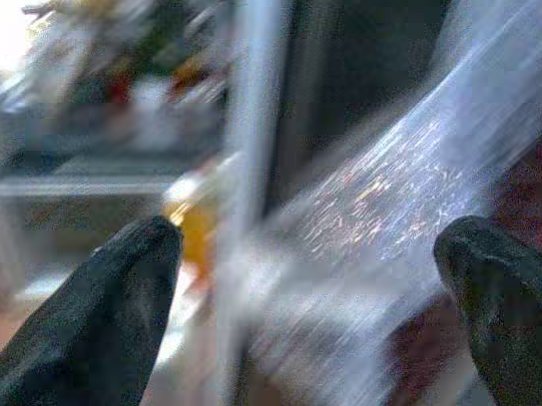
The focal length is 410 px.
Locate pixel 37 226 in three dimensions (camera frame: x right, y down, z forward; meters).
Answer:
(-0.488, 0.050, 0.855)

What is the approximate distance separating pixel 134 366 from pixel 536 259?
7.6 cm

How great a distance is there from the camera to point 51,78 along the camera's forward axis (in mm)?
823

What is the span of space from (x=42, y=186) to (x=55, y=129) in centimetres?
12.7

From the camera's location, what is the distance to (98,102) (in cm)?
87.3

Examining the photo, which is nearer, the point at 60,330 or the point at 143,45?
the point at 60,330

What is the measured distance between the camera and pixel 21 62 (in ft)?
2.653

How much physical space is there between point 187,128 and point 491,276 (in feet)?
2.741

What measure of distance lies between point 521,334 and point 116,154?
0.889 metres

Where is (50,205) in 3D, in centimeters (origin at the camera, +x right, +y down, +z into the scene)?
(-45.3, 0.6, 84.1)

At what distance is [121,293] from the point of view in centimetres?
6.9

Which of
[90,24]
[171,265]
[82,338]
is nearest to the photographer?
[82,338]

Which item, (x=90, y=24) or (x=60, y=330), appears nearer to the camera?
(x=60, y=330)

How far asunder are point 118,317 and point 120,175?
79.6 cm

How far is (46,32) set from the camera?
0.818 meters

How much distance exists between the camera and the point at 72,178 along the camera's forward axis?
0.836 metres

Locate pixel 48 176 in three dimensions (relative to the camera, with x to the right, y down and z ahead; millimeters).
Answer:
(-464, -56, 854)

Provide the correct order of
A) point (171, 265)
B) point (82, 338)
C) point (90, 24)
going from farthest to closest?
point (90, 24) > point (171, 265) > point (82, 338)

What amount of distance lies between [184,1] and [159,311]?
32.02 inches

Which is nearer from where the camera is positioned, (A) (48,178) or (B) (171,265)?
(B) (171,265)

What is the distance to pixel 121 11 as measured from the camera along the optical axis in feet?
2.725

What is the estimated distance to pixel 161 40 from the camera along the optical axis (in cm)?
83.9

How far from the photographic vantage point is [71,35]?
0.825 metres
